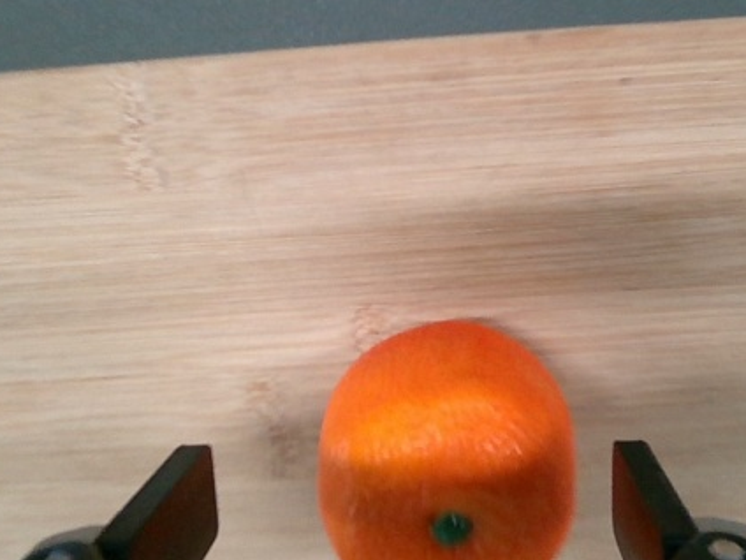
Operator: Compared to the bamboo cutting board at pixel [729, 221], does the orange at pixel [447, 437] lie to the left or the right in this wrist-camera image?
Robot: left
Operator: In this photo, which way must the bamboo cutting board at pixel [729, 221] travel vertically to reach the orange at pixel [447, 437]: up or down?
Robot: down
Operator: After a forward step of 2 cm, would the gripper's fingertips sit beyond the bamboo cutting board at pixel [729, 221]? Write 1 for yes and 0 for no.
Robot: 0
